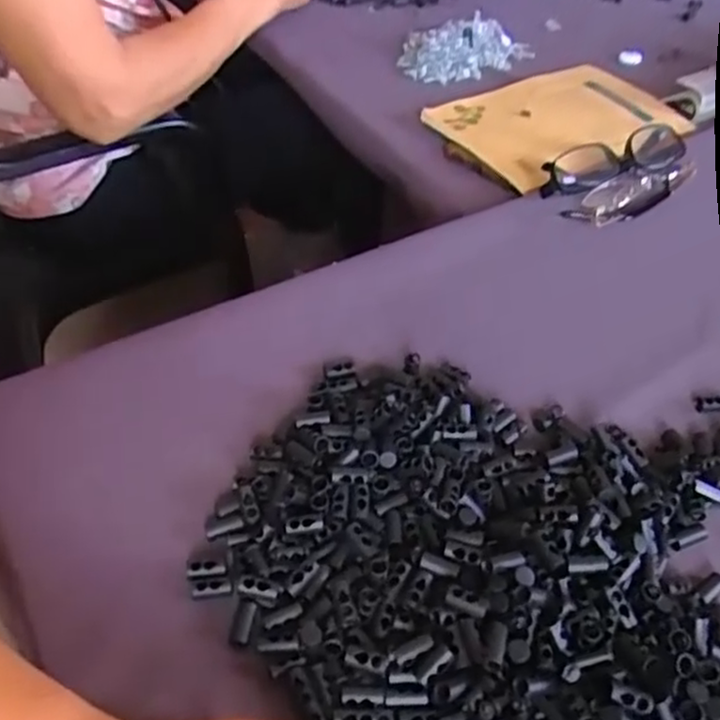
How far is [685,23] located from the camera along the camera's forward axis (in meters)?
0.852

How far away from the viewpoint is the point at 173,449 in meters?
0.385

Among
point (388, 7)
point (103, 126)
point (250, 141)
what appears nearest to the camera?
point (103, 126)

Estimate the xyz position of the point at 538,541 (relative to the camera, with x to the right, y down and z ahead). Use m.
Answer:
(0.082, 0.084, 0.333)

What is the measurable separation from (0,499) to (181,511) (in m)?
0.088

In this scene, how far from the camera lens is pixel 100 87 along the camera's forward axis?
57.9cm

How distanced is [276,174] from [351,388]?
72.6 centimetres

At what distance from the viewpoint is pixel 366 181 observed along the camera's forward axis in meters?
1.105

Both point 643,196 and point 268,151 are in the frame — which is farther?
point 268,151

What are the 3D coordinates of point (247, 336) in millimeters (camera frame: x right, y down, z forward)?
(-67, -14, 433)

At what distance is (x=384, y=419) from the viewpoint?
0.383 m

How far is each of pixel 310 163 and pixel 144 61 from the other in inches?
17.61

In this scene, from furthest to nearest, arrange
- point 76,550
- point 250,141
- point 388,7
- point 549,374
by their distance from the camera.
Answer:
point 250,141 > point 388,7 > point 549,374 > point 76,550

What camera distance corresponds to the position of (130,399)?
1.325 ft

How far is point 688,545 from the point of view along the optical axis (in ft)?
1.185

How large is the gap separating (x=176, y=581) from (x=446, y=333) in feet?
0.779

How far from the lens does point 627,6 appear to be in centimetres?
89.1

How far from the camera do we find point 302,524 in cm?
34.4

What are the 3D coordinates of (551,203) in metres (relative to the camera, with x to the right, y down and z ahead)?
(0.144, -0.118, 0.546)

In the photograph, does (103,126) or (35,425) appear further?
(103,126)

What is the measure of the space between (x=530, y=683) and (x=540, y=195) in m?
0.371

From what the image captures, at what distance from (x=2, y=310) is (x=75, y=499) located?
2.436 feet

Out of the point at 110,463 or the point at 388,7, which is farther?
the point at 388,7
